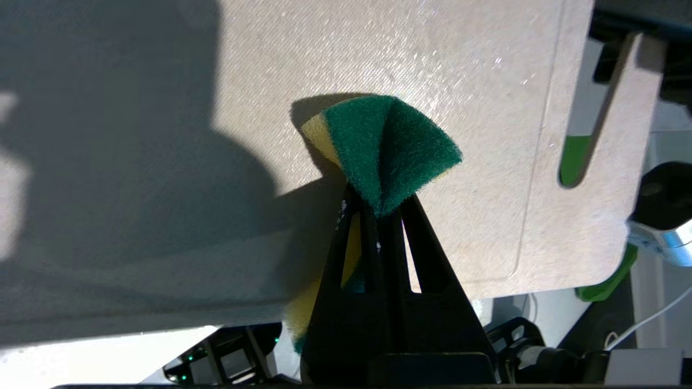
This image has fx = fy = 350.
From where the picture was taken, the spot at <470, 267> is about 16.3 centimetres away.
